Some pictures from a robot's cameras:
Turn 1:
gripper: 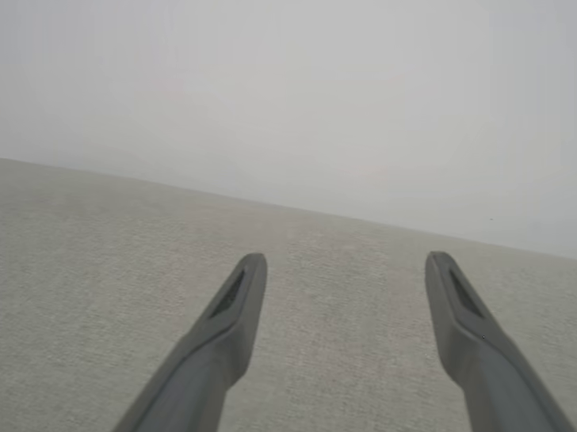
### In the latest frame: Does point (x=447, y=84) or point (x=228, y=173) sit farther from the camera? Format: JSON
{"estimate": "point (x=228, y=173)"}

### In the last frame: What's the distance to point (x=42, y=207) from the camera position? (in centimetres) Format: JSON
{"estimate_cm": 41.2}

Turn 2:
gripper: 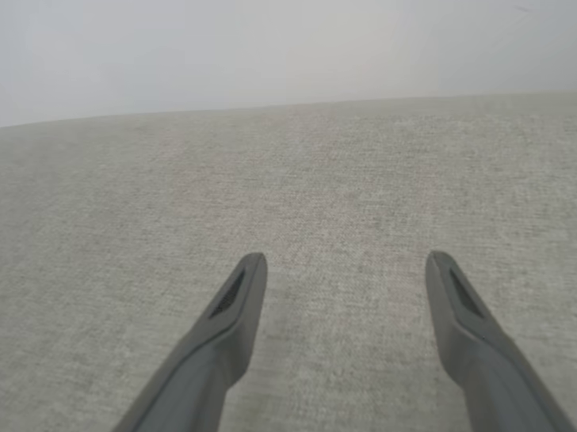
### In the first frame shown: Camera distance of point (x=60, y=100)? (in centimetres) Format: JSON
{"estimate_cm": 58.5}

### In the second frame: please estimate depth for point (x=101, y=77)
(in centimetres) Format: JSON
{"estimate_cm": 49.3}

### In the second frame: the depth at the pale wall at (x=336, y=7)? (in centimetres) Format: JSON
{"estimate_cm": 36.0}

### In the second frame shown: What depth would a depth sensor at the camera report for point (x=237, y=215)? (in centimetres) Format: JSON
{"estimate_cm": 18.0}

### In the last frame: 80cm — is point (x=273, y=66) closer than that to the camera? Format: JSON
{"estimate": true}

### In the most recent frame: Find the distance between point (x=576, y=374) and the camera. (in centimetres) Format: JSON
{"estimate_cm": 9.3}

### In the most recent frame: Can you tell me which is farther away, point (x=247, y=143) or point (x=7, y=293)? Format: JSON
{"estimate": "point (x=247, y=143)"}

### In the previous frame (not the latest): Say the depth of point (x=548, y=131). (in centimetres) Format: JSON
{"estimate_cm": 42.9}

